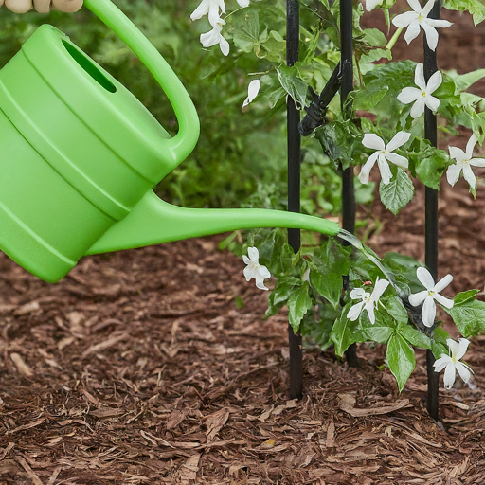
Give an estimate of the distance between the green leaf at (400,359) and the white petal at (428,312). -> 5.4 cm or so.
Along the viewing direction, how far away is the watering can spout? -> Its depth is about 93.0 cm.
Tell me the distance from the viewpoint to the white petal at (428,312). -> The white petal at (428,312) sits about 92.9 cm away.
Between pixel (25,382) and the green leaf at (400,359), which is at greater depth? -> Farther: pixel (25,382)
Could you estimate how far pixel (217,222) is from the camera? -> Roughly 92.9 cm from the viewpoint.
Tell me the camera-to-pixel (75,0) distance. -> 90.8 cm, roughly.
